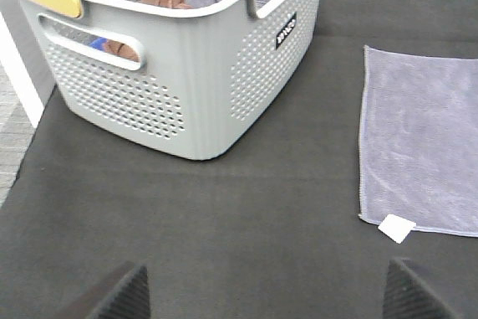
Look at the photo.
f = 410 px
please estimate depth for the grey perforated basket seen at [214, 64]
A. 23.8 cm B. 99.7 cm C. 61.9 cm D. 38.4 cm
D

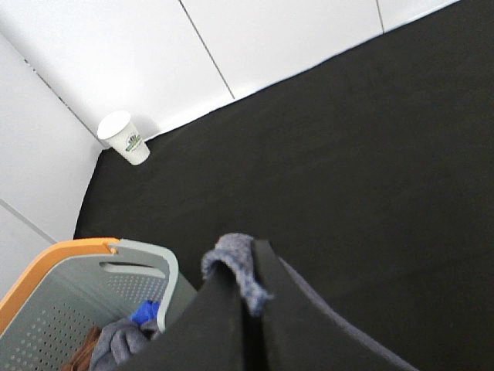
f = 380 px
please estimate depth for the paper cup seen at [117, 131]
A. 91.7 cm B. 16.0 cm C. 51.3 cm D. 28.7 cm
A

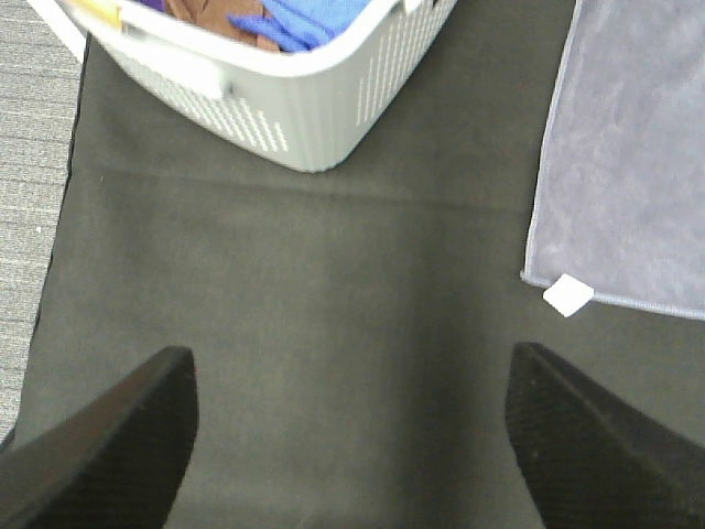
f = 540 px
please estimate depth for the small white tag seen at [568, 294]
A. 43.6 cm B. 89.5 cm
A

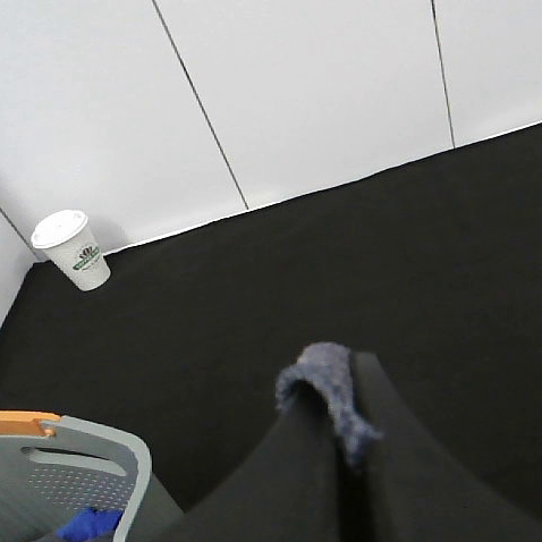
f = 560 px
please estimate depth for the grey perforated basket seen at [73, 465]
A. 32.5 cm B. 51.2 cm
B

